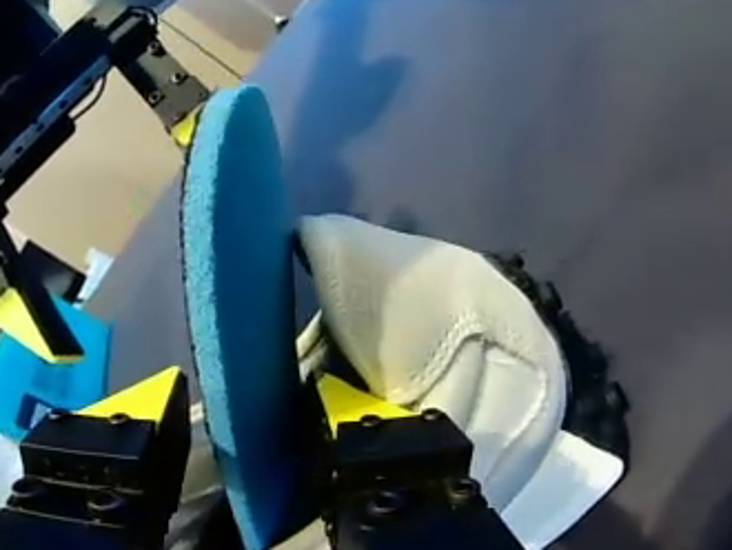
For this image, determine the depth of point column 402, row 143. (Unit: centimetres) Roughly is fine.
33 centimetres
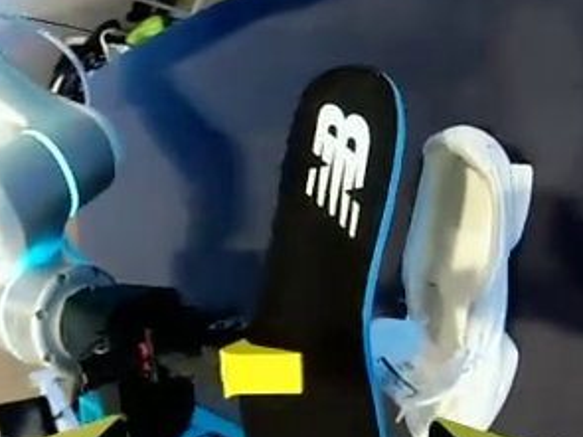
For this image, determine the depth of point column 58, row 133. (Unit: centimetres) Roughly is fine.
34 centimetres
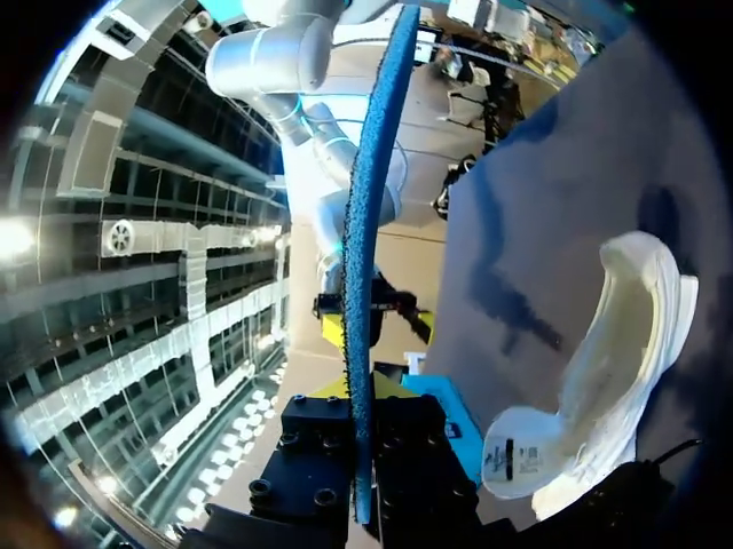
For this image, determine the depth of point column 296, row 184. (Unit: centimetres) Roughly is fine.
177 centimetres
